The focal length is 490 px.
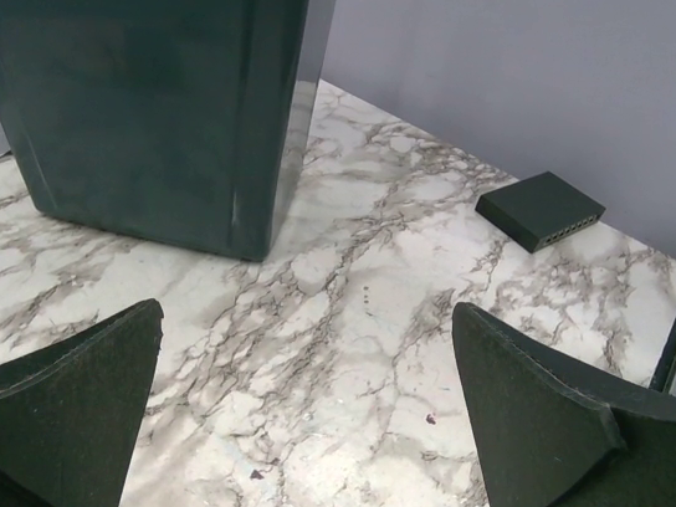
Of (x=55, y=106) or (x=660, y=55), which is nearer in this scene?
(x=55, y=106)

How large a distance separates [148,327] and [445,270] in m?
0.461

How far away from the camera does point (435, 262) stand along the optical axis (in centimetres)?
57.0

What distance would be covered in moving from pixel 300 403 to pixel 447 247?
11.14 inches

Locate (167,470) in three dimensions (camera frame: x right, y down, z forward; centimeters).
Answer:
(-12.3, 15.7, 34.7)

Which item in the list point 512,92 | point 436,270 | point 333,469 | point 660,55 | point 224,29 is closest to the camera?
point 224,29

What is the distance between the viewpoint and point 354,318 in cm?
48.6

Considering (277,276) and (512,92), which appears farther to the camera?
(512,92)

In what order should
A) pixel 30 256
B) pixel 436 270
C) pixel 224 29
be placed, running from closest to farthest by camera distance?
pixel 224 29 → pixel 30 256 → pixel 436 270

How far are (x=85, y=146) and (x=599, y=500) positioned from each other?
0.467 metres

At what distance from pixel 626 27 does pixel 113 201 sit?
0.642 m

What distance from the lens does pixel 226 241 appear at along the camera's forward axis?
0.490 metres

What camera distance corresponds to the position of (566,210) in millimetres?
655

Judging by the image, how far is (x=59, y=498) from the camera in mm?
92

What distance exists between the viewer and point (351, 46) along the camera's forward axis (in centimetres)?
88.0

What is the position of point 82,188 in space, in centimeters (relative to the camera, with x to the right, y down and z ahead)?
(-24.9, -6.4, 46.7)

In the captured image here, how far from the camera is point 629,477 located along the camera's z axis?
0.212 ft

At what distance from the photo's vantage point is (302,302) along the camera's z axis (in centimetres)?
49.0

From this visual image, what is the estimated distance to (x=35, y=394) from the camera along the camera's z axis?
0.275 ft

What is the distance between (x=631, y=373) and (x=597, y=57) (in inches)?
16.20

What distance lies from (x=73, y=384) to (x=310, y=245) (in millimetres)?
461

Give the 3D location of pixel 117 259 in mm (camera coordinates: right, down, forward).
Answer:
(-225, 6, 492)

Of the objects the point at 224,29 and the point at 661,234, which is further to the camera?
the point at 661,234
